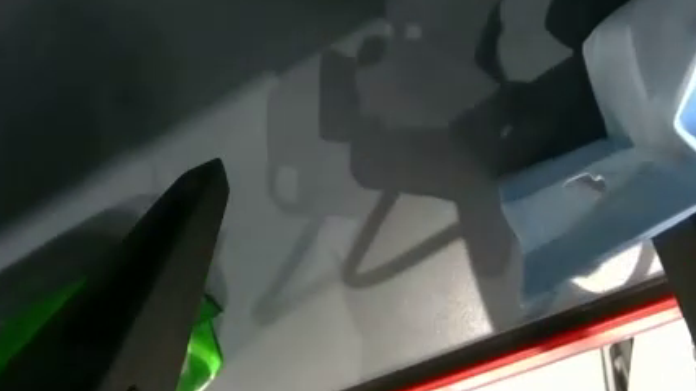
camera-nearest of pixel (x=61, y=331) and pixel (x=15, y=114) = pixel (x=61, y=331)
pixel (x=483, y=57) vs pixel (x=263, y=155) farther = pixel (x=263, y=155)
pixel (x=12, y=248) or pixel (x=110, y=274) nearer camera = pixel (x=110, y=274)
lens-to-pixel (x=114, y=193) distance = 250 millimeters
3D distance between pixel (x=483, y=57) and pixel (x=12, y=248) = 244 millimeters
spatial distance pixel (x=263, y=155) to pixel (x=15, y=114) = 127 millimeters
